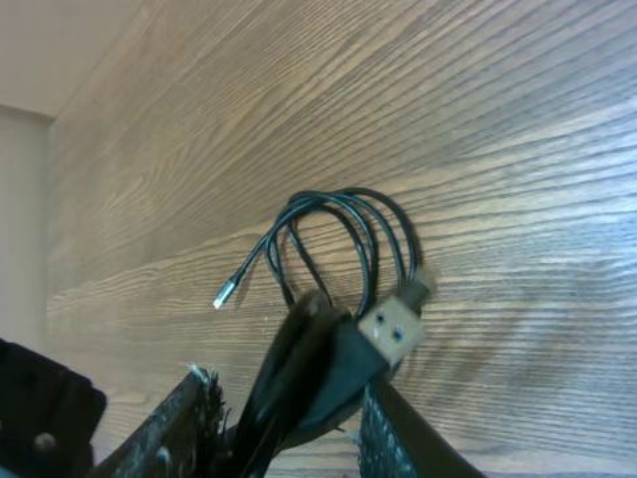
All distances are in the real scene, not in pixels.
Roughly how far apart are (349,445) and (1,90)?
87.7 cm

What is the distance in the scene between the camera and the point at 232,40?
440 mm

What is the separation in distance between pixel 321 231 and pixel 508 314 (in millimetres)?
149

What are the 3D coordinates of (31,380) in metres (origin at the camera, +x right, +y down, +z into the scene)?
(-0.122, 0.060, 0.176)

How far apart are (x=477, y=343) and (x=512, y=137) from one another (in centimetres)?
11.7

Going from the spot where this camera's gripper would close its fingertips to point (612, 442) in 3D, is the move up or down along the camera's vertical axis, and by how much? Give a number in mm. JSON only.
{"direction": "down", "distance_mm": 60}

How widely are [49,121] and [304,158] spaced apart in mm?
816

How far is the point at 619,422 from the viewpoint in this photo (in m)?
0.203

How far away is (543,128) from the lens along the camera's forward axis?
0.762ft

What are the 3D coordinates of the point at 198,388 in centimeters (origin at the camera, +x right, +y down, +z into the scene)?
(-2.3, 2.8, 8.1)

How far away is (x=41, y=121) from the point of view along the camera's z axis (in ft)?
2.956

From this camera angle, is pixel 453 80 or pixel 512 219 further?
pixel 453 80

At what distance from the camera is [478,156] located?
256 mm

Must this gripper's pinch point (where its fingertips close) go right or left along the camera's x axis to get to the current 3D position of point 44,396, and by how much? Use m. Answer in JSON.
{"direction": "left", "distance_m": 0.111}

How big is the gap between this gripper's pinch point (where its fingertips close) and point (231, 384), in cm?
33.8

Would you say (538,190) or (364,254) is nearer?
(538,190)

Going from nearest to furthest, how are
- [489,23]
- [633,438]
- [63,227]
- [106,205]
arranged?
[633,438], [489,23], [106,205], [63,227]

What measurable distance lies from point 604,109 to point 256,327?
11.63 inches

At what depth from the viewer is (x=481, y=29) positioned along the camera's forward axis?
0.849ft

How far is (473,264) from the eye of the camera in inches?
10.02

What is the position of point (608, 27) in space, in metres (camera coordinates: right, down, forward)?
(0.141, -0.103, 0.215)

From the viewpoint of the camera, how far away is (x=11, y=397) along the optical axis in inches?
6.62

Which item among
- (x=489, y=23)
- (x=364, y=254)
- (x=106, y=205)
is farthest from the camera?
(x=106, y=205)

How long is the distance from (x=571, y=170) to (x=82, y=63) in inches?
30.51

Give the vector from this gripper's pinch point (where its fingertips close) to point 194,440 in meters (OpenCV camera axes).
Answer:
(-0.015, -0.002, -0.026)

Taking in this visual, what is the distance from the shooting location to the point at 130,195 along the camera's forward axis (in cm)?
59.2

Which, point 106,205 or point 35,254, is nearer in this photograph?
point 106,205
